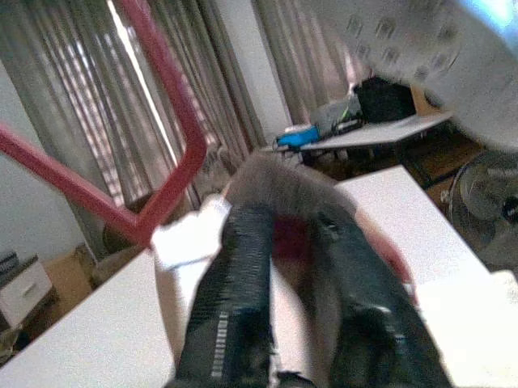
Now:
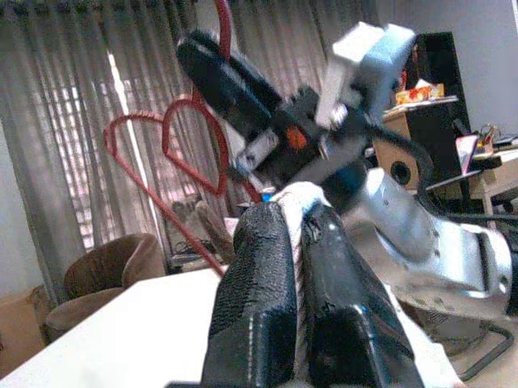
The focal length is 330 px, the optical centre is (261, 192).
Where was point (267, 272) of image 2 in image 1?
moved
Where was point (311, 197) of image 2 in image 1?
moved
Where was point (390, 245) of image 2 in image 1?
moved
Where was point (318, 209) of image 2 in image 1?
on the gripper
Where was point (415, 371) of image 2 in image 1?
on the gripper
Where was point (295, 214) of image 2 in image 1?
moved
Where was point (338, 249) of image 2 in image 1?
on the gripper
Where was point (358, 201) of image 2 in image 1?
moved
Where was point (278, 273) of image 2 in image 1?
moved
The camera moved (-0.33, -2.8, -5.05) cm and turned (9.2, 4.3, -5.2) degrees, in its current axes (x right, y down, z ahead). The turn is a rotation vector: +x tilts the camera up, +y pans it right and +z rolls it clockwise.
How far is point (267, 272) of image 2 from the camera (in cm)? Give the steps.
In image 1: it moved, so can't triangulate
Depth ≈ 6.4 cm
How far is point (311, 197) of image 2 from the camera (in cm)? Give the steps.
In image 1: it moved, so can't triangulate
Depth ≈ 9.0 cm
